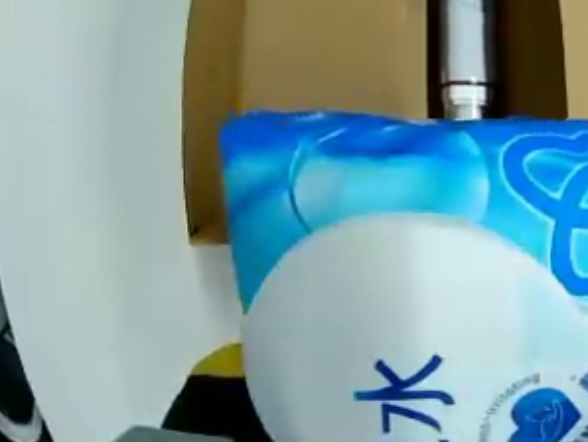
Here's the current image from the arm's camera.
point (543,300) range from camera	5.5 cm
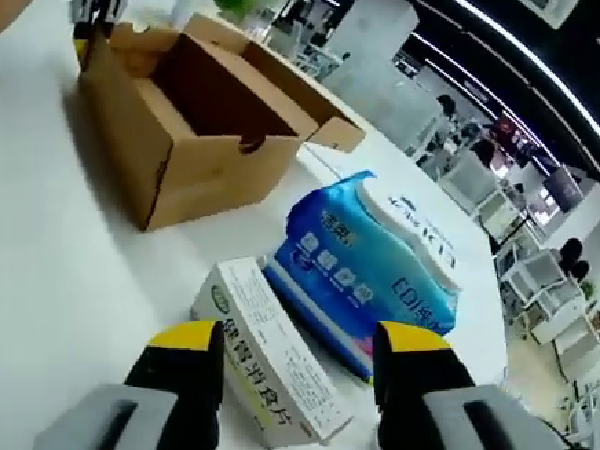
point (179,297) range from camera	19.8 cm
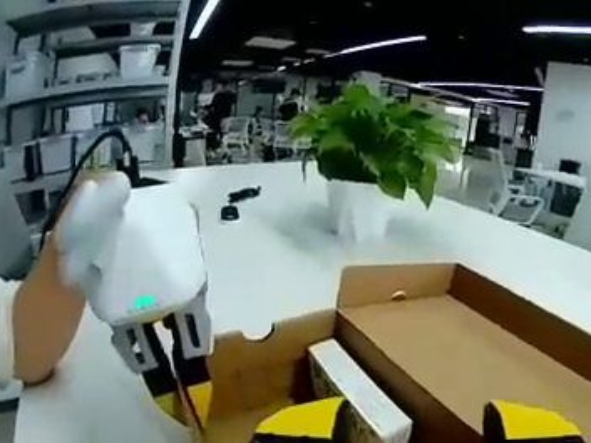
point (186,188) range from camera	125.0 cm
